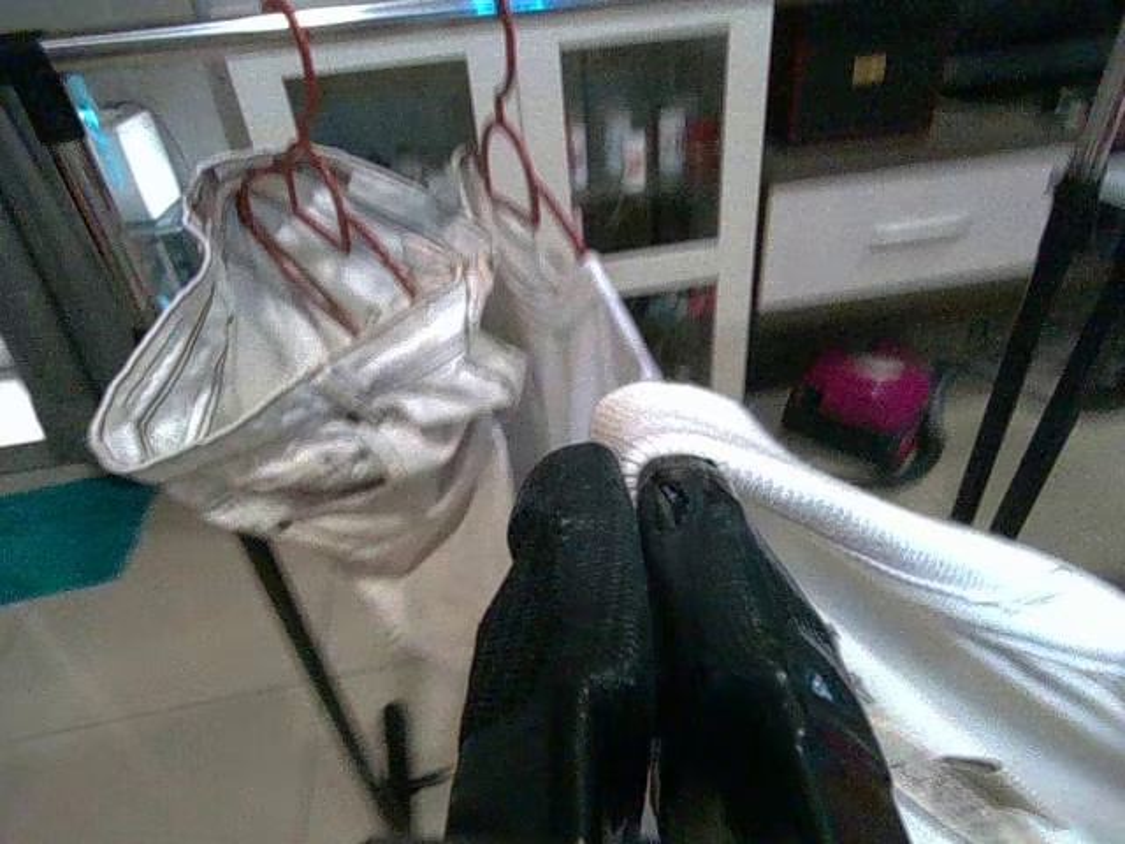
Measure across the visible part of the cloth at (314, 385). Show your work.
Real size ≈ 28.2 cm
Opposite edges: (252, 533), (400, 180)
Apparent size = sqrt((400 - 252)^2 + (533 - 180)^2) = 383 px
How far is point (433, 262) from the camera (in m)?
0.556
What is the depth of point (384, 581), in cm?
53.4
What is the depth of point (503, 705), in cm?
5.9
